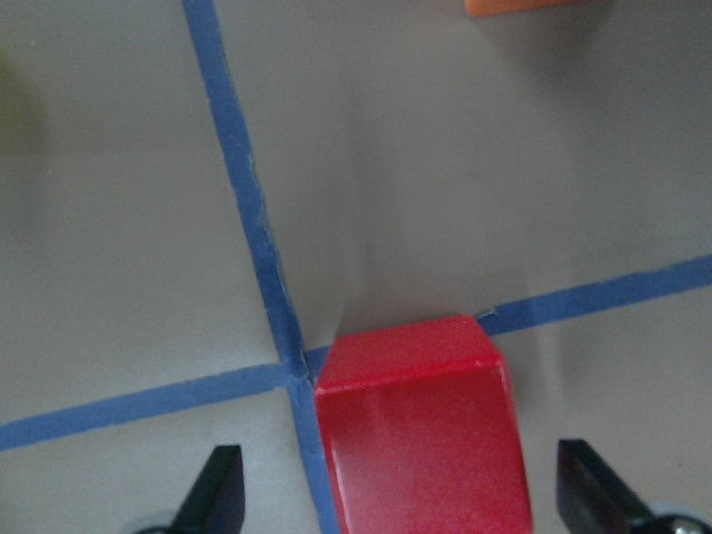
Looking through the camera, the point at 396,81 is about 16.6 cm away.
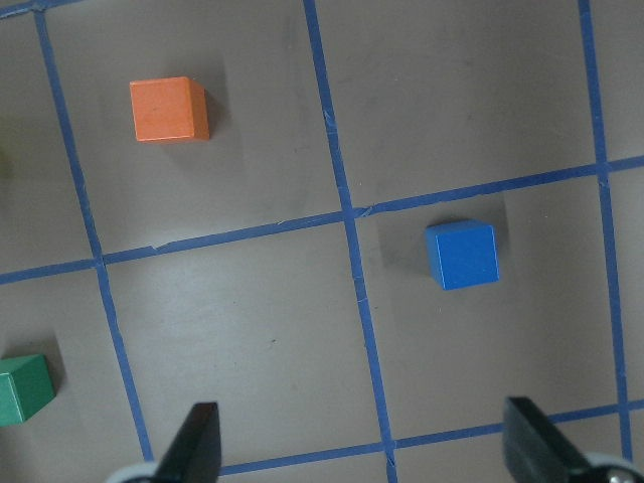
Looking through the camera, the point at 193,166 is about 43.6 cm away.
